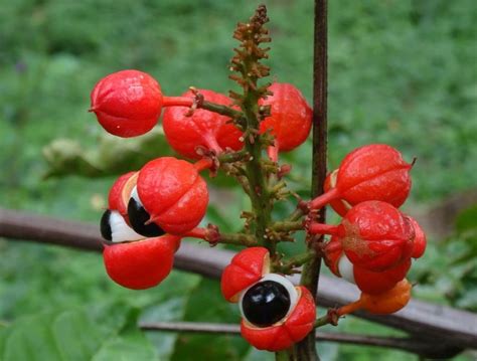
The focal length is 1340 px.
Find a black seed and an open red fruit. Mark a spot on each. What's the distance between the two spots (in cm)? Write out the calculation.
Black seed: at (266, 303), depth ≈ 30.6 cm
Open red fruit: at (372, 235), depth ≈ 30.1 cm
Offset across the image ≈ 2.9 cm
Depth offset = 30.6 − 30.1 = 0.5 cm
Straight-line distance = √(offset across the image² + depth offset²) = √(2.9² + 0.5²) = 2.9 cm
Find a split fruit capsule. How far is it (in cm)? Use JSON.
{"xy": [133, 245], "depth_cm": 31.1}
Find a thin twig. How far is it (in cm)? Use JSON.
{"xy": [317, 337], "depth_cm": 39.6}
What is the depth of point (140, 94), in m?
0.313
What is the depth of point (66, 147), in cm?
54.3
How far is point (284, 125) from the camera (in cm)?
32.7
